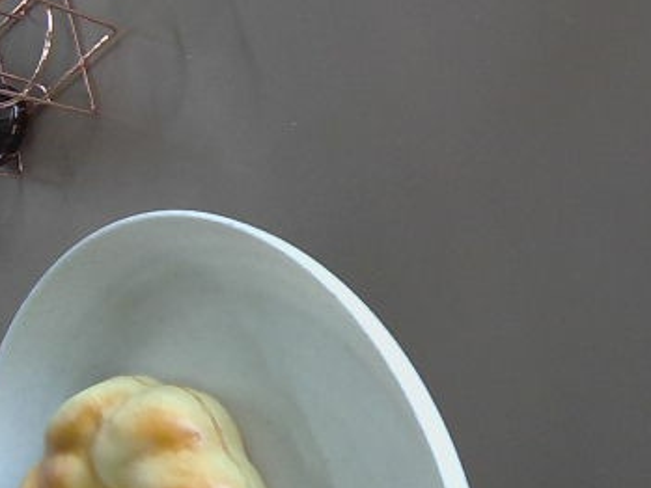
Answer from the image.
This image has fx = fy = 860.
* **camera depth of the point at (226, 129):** 22 inches
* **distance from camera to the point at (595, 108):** 16 inches
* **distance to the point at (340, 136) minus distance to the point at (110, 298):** 10 inches
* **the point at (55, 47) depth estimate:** 26 inches
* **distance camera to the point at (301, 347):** 8 inches
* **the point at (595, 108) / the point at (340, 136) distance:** 6 inches
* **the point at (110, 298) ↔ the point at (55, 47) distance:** 19 inches
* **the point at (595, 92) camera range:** 16 inches
